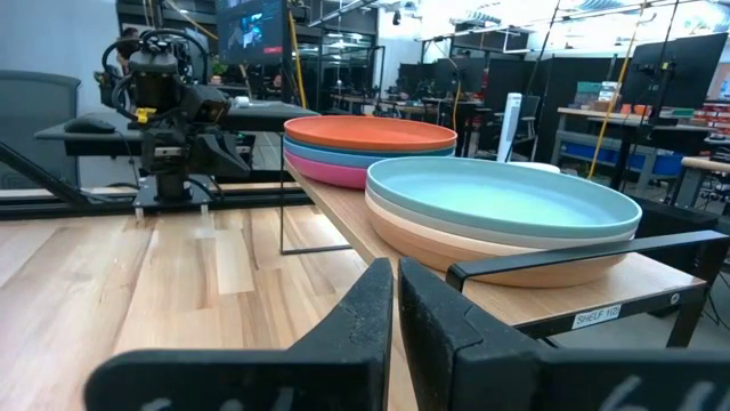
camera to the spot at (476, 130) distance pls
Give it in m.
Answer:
4.61 meters
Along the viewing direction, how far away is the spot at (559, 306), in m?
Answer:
0.20 meters
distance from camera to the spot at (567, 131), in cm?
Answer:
463 centimeters
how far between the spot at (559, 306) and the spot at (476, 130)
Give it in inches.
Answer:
185 inches
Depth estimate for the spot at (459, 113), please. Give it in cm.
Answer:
458 centimeters
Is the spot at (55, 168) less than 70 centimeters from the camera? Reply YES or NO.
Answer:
NO
